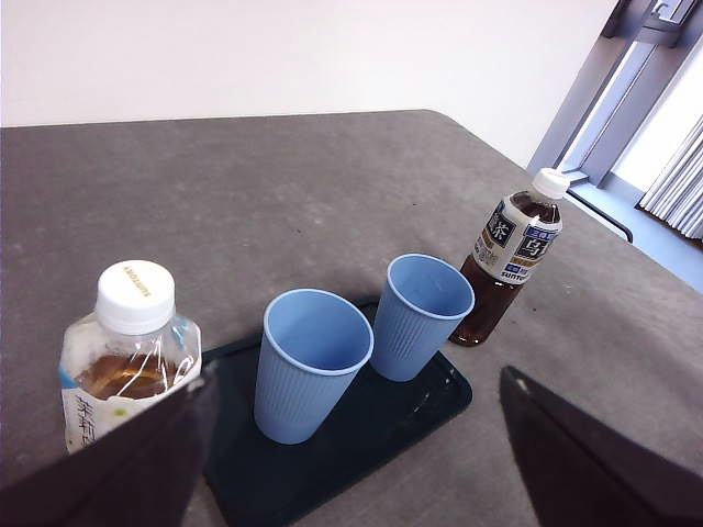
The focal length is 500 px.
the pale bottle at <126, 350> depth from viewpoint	21.9cm
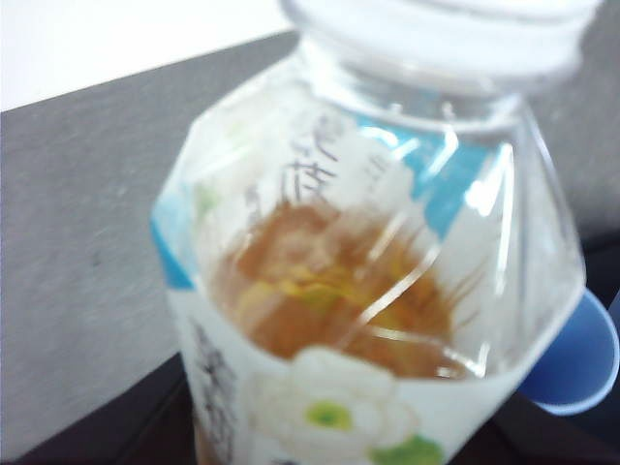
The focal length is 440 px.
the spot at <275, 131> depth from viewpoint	35.4cm
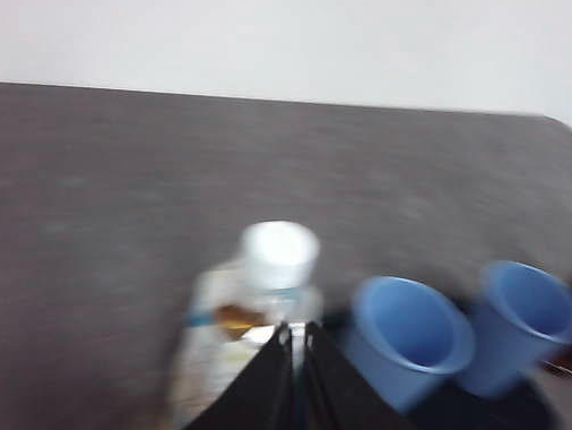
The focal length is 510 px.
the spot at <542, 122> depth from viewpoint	106.1cm
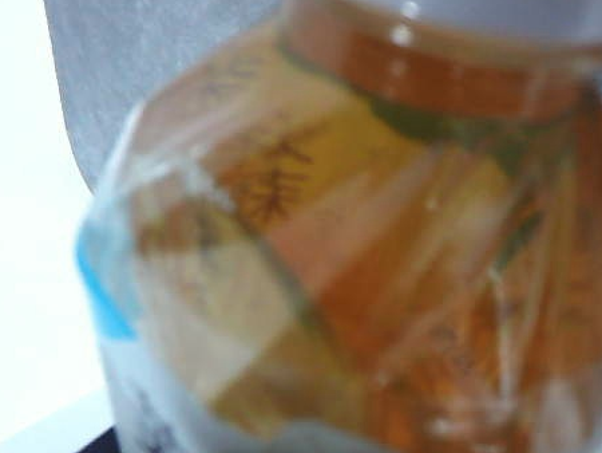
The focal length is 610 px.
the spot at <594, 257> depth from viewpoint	23.8cm
